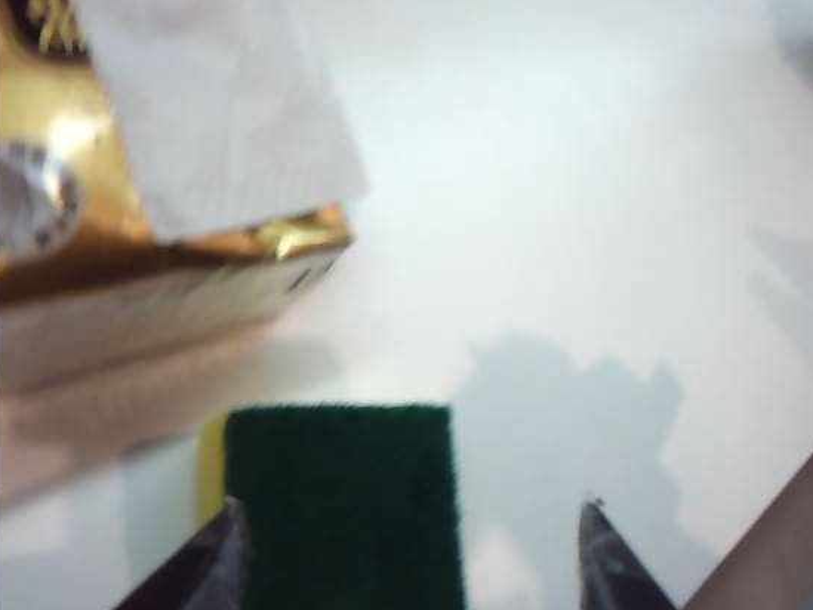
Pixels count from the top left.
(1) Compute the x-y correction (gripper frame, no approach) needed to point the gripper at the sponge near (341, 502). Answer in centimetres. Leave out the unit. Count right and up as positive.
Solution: -2.7, -6.4
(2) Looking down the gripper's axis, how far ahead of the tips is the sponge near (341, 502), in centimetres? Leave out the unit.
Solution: 6.0
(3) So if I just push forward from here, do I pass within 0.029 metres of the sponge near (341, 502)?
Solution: Nope.
